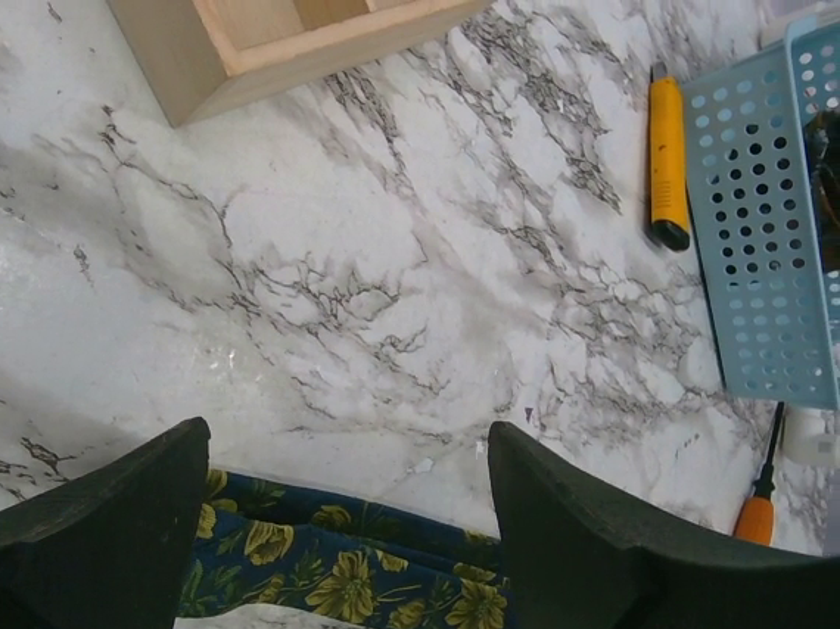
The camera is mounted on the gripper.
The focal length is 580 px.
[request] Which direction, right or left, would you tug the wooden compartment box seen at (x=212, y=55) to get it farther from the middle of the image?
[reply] left
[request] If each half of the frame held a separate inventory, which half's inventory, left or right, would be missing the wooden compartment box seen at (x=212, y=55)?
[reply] right
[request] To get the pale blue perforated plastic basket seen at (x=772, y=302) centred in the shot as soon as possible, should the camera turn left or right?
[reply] right
